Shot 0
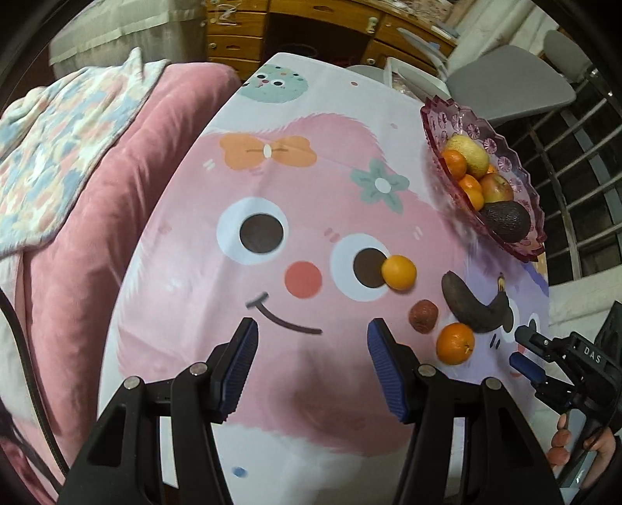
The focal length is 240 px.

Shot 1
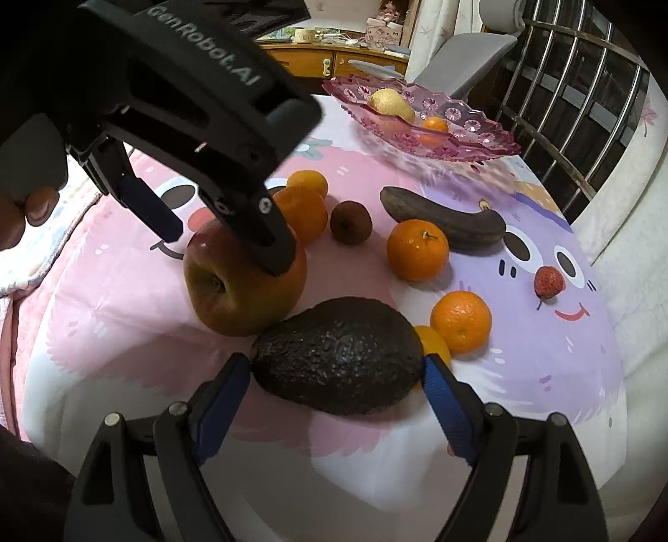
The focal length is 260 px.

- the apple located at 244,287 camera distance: 0.109 m
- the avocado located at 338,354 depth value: 0.097 m
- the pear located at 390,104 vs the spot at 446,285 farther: The pear located at 390,104
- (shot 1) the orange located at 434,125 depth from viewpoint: 0.293 m
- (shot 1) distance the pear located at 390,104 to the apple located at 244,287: 0.298 m
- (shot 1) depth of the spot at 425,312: 0.169 m
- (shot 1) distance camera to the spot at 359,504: 0.101 m
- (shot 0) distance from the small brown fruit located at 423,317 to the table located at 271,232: 0.164 m
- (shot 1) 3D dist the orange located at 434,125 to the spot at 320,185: 0.238 m
